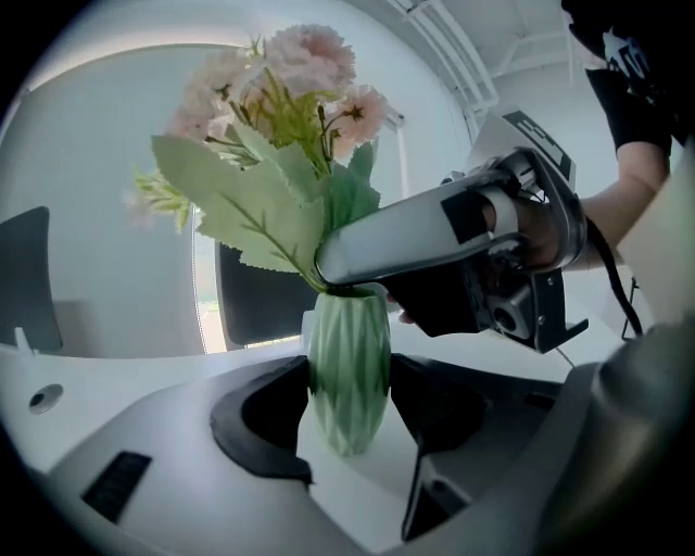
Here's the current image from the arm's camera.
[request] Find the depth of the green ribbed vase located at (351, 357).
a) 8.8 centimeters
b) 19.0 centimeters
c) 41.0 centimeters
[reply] a
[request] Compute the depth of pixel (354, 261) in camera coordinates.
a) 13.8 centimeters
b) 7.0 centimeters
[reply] b
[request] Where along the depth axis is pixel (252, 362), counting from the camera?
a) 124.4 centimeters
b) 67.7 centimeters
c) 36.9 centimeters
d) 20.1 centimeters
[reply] d
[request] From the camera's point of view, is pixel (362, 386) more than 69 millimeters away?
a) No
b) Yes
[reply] b
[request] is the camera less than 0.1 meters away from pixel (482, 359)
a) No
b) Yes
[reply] a
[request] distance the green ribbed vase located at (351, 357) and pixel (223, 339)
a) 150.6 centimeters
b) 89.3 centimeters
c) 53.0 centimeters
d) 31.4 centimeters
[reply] c
